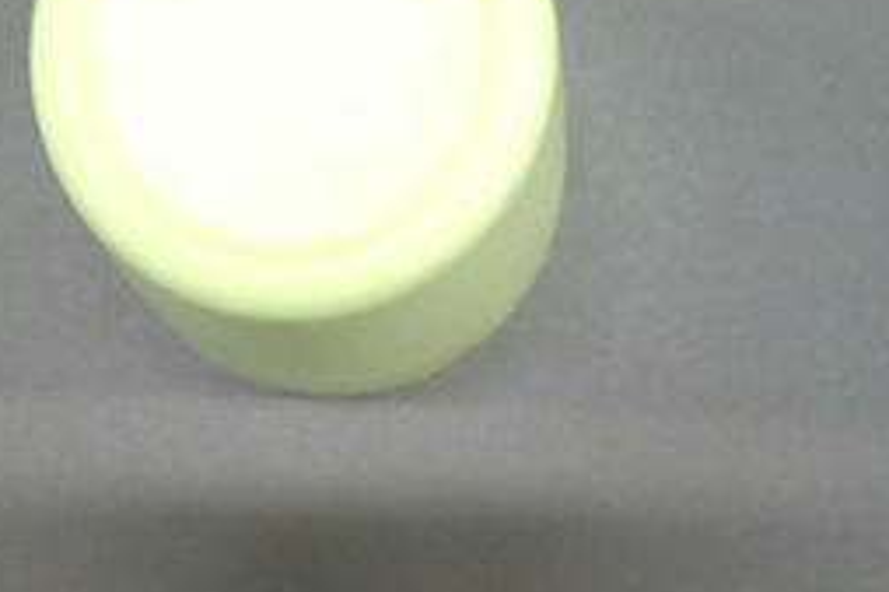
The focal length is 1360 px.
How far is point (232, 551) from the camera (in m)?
0.228
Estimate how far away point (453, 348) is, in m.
0.206
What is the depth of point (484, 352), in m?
0.223
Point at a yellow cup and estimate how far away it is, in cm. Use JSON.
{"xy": [292, 15], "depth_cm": 14.0}
